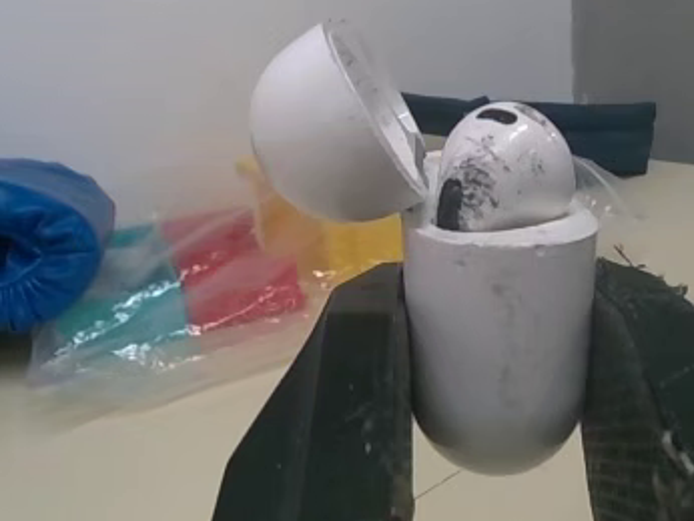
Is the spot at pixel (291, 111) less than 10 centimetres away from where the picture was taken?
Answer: Yes
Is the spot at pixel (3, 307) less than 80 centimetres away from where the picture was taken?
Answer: Yes
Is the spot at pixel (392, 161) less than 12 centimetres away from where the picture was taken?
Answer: Yes
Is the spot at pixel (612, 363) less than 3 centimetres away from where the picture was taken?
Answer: No
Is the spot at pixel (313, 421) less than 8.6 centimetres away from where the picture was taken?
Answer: Yes
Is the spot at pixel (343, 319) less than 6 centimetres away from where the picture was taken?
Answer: No
